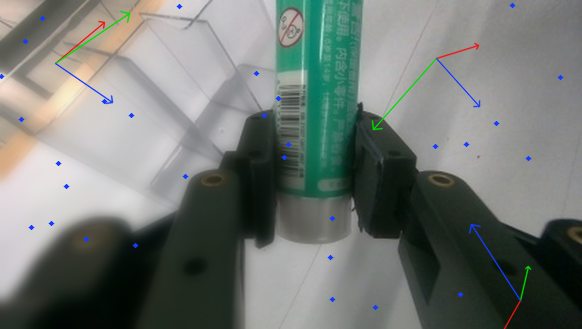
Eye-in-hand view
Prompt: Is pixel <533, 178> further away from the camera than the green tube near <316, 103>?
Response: Yes

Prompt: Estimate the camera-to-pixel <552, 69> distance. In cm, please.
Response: Approximately 16.4 centimetres

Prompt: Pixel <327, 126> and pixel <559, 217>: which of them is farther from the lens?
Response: Pixel <559, 217>

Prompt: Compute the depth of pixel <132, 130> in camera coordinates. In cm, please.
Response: Approximately 13.1 centimetres

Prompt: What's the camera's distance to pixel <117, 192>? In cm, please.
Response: Approximately 22.4 centimetres

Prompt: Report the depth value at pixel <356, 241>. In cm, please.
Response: Approximately 15.2 centimetres

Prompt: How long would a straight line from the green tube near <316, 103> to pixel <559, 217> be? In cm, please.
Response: Approximately 12.7 centimetres

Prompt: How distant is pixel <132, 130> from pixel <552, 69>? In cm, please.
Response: Approximately 22.0 centimetres

